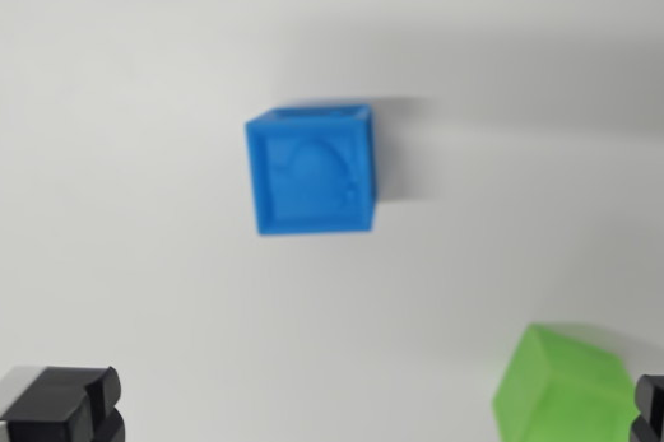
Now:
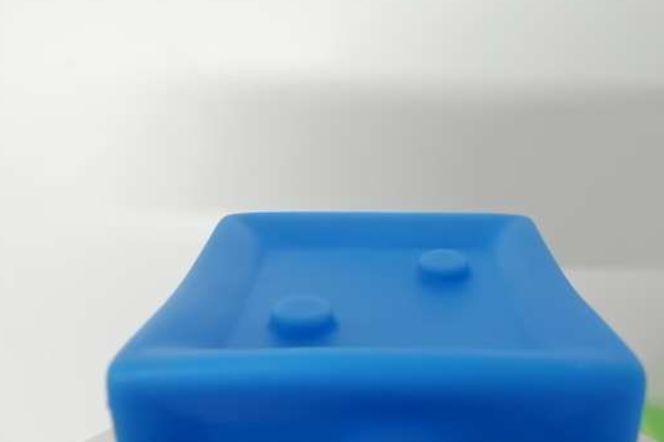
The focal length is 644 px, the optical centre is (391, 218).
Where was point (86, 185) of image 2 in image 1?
[195, 184]
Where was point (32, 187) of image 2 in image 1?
[163, 186]
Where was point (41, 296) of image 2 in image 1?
[164, 253]
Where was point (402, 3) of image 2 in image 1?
[383, 78]
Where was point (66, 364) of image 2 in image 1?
[177, 297]
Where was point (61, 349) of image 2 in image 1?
[174, 287]
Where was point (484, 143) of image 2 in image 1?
[433, 160]
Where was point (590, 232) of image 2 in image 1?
[499, 214]
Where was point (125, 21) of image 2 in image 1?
[223, 89]
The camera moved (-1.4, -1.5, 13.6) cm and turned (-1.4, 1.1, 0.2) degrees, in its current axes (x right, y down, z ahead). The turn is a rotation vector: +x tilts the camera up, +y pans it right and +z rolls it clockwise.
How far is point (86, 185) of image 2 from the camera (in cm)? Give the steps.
Match in image 1: (195, 184)
Lens distortion: small
Corrected for the turn = (195, 184) rotated by (1.4, -1.1, -0.2) degrees = (181, 169)
Shift in x = 181 - 86 = 95 px
Pixels from centre = 181 - 391 = -210 px
Depth = (focal length · move right - pixels from centre · move ahead) / shift = (644 · (-1.4) - (-210) · 13.6) / 95 = (-901.6 - (-2856)) / 95 = 1954.4 / 95 = 20.6 cm
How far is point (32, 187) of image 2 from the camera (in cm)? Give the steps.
Match in image 1: (163, 186)
Lens distortion: small
Corrected for the turn = (163, 186) rotated by (1.4, -1.1, -0.2) degrees = (148, 171)
Shift in x = 148 - 32 = 116 px
Pixels from centre = 148 - 391 = -243 px
Depth = (focal length · move right - pixels from centre · move ahead) / shift = (644 · (-1.4) - (-243) · 13.6) / 116 = (-901.6 - (-3304.8)) / 116 = 2403.2 / 116 = 20.7 cm
